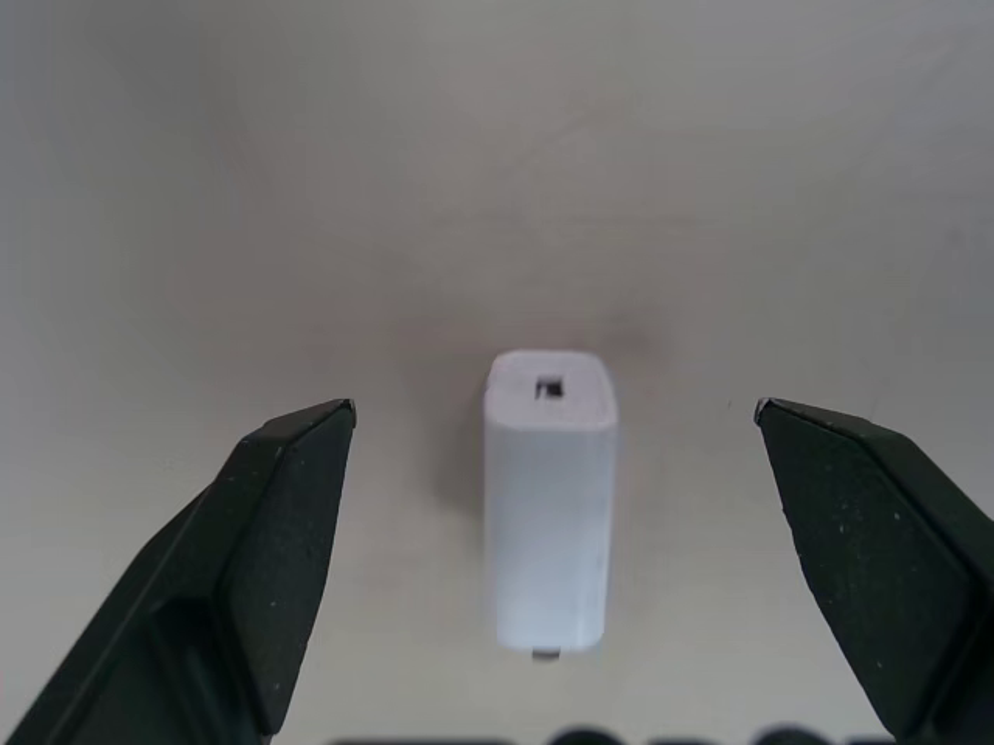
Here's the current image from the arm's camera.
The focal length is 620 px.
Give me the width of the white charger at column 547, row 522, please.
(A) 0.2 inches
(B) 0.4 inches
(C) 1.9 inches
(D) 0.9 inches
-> D
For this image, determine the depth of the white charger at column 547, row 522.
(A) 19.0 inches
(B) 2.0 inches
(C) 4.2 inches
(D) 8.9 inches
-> C
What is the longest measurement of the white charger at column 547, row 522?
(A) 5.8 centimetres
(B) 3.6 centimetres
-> A
